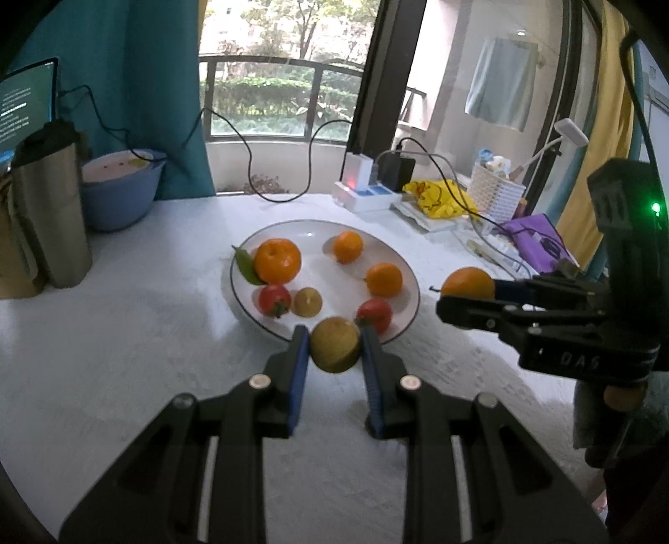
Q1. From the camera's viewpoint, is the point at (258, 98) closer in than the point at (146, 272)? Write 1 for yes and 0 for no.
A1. 0

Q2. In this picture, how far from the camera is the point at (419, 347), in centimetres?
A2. 22.0

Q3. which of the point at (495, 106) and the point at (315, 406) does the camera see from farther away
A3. point at (495, 106)

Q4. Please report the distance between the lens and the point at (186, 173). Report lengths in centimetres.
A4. 31.7

